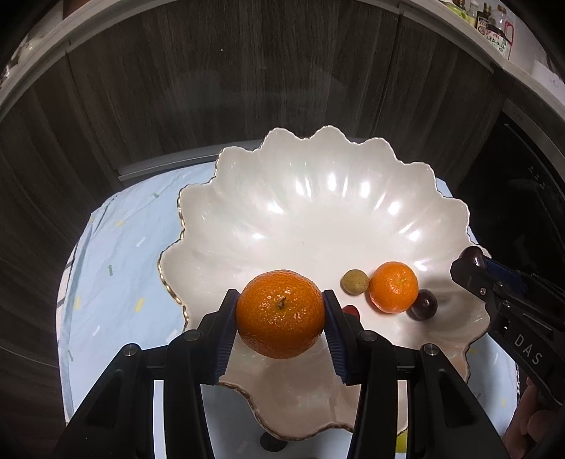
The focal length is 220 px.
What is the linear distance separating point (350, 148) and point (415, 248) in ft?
0.445

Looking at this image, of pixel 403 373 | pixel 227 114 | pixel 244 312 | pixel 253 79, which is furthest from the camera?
pixel 227 114

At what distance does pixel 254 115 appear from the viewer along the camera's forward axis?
1.167ft

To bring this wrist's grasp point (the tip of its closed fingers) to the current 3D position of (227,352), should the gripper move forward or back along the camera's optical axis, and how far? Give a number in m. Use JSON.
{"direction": "back", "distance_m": 0.049}

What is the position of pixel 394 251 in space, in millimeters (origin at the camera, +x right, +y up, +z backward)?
(123, -12, -211)

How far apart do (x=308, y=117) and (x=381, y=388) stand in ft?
1.416

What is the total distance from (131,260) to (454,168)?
836 mm

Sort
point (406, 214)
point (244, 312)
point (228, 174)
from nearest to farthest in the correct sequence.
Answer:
point (244, 312) < point (228, 174) < point (406, 214)

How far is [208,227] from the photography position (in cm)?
17.5

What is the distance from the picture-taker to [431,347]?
0.204 ft

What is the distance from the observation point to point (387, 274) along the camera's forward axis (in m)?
0.160

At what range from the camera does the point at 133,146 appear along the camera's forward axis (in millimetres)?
340

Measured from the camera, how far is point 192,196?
6.48 inches

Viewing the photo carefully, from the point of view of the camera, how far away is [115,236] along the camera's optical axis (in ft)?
0.698

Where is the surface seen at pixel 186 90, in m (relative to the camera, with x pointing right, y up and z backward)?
(-0.160, 0.256, -0.282)

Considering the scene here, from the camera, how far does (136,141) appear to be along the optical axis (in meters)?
0.332

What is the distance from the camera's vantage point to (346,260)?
8.07 inches

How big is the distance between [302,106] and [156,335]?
416mm

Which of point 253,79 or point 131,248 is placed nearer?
point 131,248

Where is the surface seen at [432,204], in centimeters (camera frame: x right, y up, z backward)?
(17.1, 4.0, -19.8)

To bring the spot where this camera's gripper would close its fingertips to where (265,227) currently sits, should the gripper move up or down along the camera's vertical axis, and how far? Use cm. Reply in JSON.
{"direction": "up", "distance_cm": 4.8}

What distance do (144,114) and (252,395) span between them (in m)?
0.440

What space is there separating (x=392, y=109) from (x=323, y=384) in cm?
49.7

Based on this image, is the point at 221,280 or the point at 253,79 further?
the point at 253,79

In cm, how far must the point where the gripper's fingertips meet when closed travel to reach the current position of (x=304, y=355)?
6.1

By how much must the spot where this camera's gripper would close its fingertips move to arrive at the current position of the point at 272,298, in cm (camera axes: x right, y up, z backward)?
(-0.3, 0.9, 3.6)

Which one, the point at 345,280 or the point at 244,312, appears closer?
the point at 244,312
